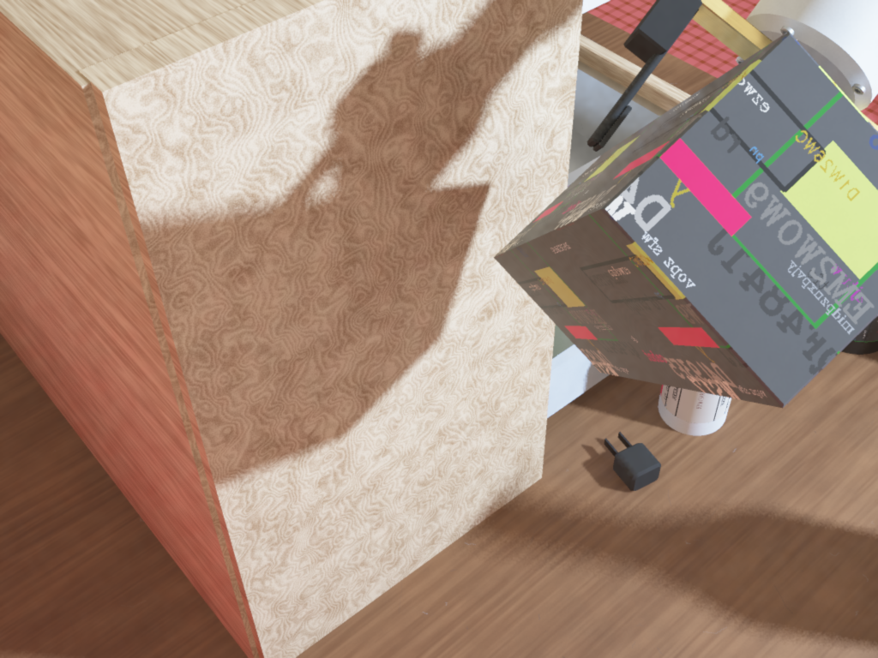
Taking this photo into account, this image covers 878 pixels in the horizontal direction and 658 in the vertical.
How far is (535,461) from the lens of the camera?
0.768 m

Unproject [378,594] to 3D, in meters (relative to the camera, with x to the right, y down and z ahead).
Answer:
(-0.041, 0.179, 0.723)

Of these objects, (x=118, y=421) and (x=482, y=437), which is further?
(x=482, y=437)

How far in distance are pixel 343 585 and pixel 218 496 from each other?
6.64 inches

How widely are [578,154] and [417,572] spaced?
312 mm

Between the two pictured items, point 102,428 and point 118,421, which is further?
point 102,428

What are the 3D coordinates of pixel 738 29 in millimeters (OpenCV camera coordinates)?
(113, -113, 403)

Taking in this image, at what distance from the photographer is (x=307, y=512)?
607mm

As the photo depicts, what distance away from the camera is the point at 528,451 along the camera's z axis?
0.752m

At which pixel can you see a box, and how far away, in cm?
(718, 237), 29.9 cm

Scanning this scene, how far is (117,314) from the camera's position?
50.8 centimetres

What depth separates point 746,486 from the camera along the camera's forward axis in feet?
2.569

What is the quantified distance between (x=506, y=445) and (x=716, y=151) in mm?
446

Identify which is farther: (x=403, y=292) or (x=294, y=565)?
(x=294, y=565)

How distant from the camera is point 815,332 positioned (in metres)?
0.302

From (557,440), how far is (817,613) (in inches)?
8.59

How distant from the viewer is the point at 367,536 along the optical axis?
66.9cm

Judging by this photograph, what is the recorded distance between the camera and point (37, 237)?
1.875 feet
